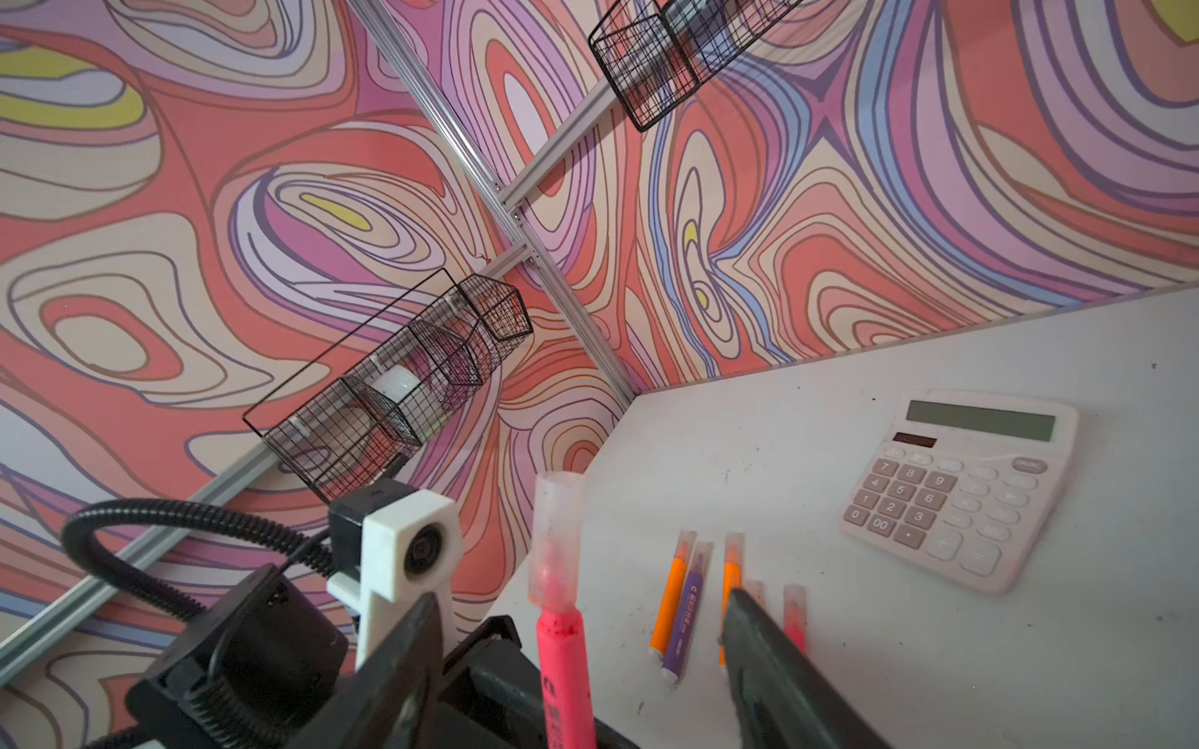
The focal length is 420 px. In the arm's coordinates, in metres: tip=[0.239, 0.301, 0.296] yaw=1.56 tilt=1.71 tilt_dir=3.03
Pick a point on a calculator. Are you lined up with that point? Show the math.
Calculator: pixel (960, 485)
Where the gripper would land, going straight down: below the image
Error right in the image ≈ 0.190 m
Error up in the image ≈ 0.209 m
Image right, in the arm's axes = (cos(yaw), sin(yaw)) = (cos(1.56), sin(1.56)) = (0.011, 1.000)
Image up, in the arm's axes = (-sin(yaw), cos(yaw)) = (-1.000, 0.011)
Move = error right × image right + error up × image up = 0.190 × (0.011, 1.000) + 0.209 × (-1.000, 0.011) = (-0.207, 0.192) m
Target = tip + move = (0.239, 0.301) + (-0.207, 0.192) = (0.032, 0.493) m
Length of the move = √((-0.207)² + 0.192²) = 0.282 m
Lined up (within 0.02 m)? 0.282 ≥ 0.02, so no
